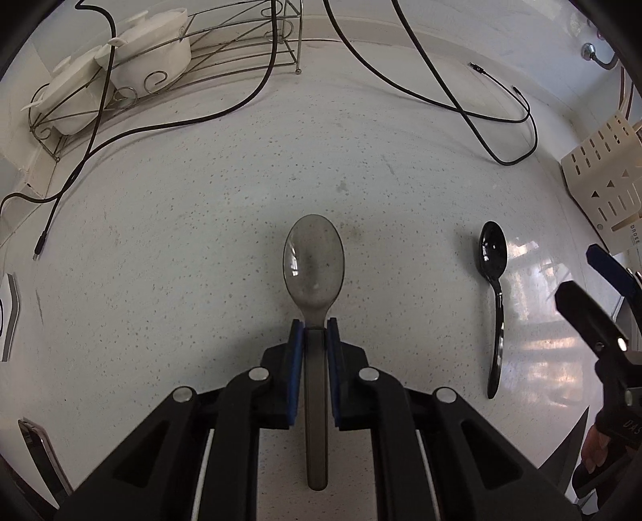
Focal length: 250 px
(1) How far from the camera would you say the point at (340, 368) is? Answer in millimeters. Reply in plain English.
Solution: Along the camera's viewing axis, the point at (340, 368) is 81 mm out.
(2) How far from the camera would you say the point at (431, 265) is? Answer in millimeters. Reply in plain English.
Solution: Along the camera's viewing axis, the point at (431, 265) is 146 mm out.
(3) How far from the camera would you say the speckled white counter located at (201, 241) is? Answer in millimeters. Reply in plain English.
Solution: Along the camera's viewing axis, the speckled white counter located at (201, 241) is 137 mm out.
(4) How far from the camera would you say the point at (445, 89) is? Answer in millimeters. Reply in plain English.
Solution: Along the camera's viewing axis, the point at (445, 89) is 126 mm out.
(5) How far from the camera would you say the translucent grey spoon located at (314, 265) is? Answer in millimeters. Reply in plain English.
Solution: Along the camera's viewing axis, the translucent grey spoon located at (314, 265) is 128 mm out.
(6) How far from the camera would you say the point at (146, 358) is? Answer in millimeters. Reply in plain English.
Solution: Along the camera's viewing axis, the point at (146, 358) is 116 mm out.
(7) Tell me the distance between the point at (445, 89) and the translucent grey spoon located at (314, 265). Answer in millimeters. Reply in plain English.
Solution: Straight-line distance, the point at (445, 89) to the translucent grey spoon located at (314, 265): 160 mm.
